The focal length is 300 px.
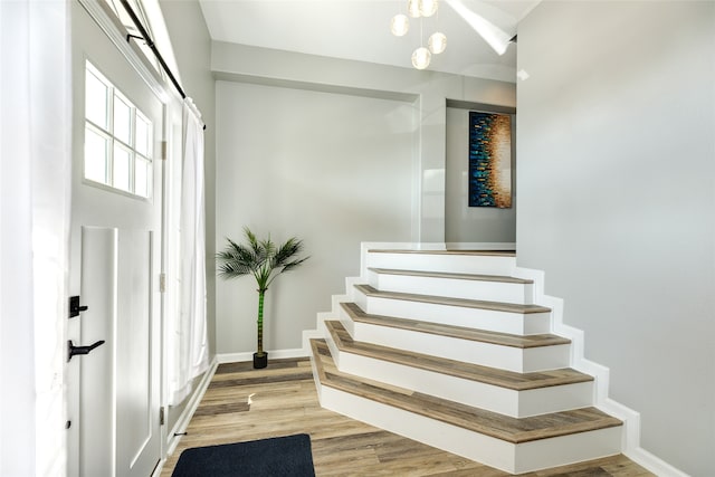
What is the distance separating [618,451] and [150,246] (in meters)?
2.88

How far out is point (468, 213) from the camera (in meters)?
3.80

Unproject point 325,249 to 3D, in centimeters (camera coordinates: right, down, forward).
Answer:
(-35, 12, 333)

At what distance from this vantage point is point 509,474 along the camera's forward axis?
1.62 m

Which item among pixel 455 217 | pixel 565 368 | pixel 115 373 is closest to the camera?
pixel 115 373

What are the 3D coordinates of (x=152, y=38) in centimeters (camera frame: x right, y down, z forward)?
(-107, -104, 157)

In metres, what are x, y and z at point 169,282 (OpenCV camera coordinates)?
(-1.10, 0.26, 1.77)

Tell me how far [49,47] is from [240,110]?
270cm

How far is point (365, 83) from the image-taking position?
10.7 feet

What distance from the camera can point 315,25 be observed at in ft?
8.93

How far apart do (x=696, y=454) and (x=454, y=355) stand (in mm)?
1188

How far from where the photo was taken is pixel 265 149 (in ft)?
10.5

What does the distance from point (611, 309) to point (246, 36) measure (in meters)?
3.68

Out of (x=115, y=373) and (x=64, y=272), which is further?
(x=115, y=373)

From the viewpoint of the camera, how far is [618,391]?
5.88ft

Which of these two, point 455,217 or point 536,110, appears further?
point 455,217

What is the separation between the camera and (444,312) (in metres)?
2.36

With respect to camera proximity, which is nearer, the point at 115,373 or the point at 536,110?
the point at 115,373

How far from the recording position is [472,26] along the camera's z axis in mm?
2738

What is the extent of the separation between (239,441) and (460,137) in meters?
3.72

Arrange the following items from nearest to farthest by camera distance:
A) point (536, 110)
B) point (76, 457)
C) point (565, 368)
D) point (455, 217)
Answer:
point (76, 457) < point (565, 368) < point (536, 110) < point (455, 217)

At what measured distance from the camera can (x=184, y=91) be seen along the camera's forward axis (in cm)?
208

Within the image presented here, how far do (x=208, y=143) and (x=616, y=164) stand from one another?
313 cm
